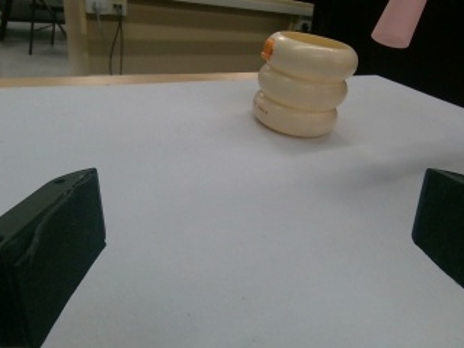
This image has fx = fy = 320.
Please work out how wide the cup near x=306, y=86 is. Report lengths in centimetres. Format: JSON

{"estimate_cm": 10.0}

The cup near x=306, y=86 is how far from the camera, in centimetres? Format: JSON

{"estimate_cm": 32.9}

